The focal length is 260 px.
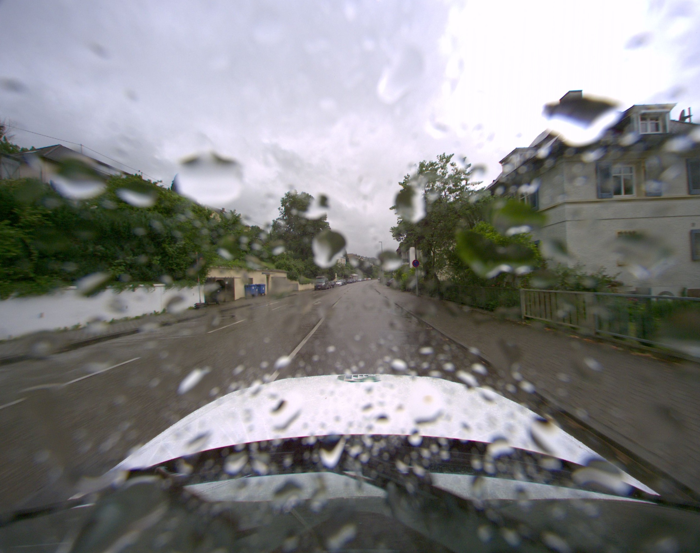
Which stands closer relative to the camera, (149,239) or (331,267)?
(149,239)

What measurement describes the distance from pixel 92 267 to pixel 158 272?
342 centimetres

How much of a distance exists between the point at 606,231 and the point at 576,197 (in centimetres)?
184

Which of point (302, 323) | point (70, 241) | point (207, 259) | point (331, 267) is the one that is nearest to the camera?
point (302, 323)

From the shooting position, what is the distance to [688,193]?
1077 centimetres

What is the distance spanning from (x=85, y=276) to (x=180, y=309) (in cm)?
524

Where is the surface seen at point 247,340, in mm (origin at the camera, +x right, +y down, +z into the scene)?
(-2800, 1673, 6810)

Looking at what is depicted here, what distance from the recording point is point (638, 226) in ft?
35.4

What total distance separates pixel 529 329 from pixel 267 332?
282 inches

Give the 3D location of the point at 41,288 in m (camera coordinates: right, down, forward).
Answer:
(-10.41, 0.43, 8.70)

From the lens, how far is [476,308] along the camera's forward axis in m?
10.7

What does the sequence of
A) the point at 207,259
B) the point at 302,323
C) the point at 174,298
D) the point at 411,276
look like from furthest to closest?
the point at 411,276 > the point at 207,259 > the point at 174,298 > the point at 302,323

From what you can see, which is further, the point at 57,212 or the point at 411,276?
the point at 411,276

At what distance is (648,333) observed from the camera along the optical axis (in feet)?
14.8

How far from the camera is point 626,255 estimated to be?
35.2 ft

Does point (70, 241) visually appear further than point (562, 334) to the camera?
Yes

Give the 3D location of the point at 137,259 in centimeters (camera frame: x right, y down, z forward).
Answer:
(-1069, -74, 1286)

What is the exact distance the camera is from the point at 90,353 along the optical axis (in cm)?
1026

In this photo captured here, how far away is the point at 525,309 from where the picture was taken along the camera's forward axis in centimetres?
770

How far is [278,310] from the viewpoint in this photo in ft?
45.7

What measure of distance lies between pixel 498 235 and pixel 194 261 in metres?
16.7

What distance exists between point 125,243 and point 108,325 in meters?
3.89

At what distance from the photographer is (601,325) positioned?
17.6 feet
